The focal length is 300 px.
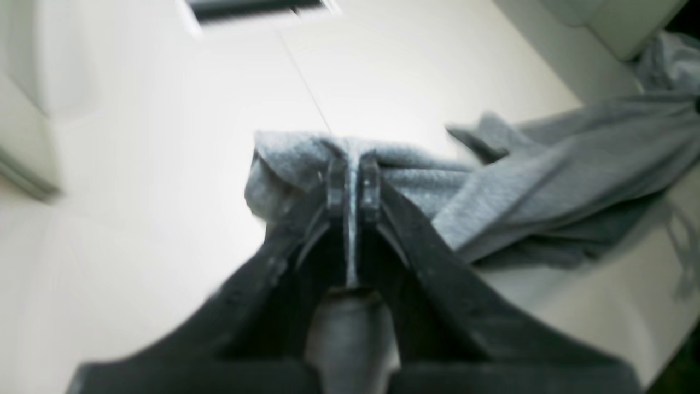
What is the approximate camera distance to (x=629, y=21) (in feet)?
1.844

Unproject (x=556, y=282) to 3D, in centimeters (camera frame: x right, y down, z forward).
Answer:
(23.9, 9.8, 35.2)

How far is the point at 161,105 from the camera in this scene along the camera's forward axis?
40.5 centimetres

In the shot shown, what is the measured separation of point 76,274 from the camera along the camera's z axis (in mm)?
306

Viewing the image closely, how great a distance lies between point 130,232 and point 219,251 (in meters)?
0.101

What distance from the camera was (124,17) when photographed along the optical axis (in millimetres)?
470

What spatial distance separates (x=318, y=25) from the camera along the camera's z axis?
20.35 inches

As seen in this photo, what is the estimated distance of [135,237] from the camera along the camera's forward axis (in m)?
0.328

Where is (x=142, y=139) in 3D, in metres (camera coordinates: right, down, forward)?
(-0.275, -0.078, 0.380)

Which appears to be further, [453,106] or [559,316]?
[453,106]

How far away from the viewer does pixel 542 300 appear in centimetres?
34.1

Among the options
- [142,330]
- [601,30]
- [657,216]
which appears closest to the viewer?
[142,330]

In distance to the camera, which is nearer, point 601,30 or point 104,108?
point 104,108

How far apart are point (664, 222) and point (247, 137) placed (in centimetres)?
59.8

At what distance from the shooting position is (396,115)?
449mm

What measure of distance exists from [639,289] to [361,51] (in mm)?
520

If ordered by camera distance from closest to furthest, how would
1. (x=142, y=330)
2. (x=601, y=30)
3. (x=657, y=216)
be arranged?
(x=142, y=330) → (x=657, y=216) → (x=601, y=30)

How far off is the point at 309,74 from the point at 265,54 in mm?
79

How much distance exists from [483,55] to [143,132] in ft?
1.834

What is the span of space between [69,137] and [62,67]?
0.129m

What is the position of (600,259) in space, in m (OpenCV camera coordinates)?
(0.311, 0.075, 0.374)

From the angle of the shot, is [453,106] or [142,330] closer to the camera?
[142,330]

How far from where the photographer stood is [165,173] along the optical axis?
36.5 centimetres
